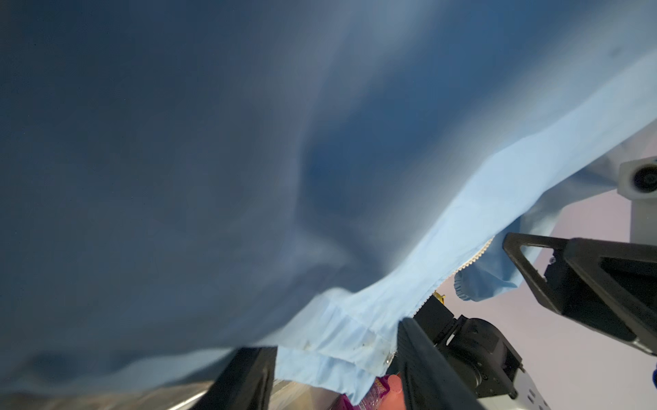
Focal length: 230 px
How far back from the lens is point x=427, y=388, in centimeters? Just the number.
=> 7.3
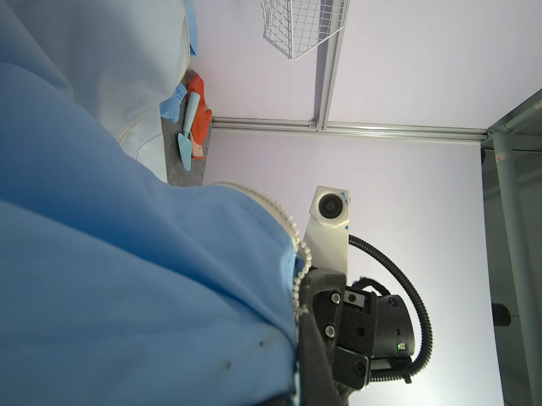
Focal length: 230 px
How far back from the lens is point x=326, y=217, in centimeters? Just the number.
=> 18.4
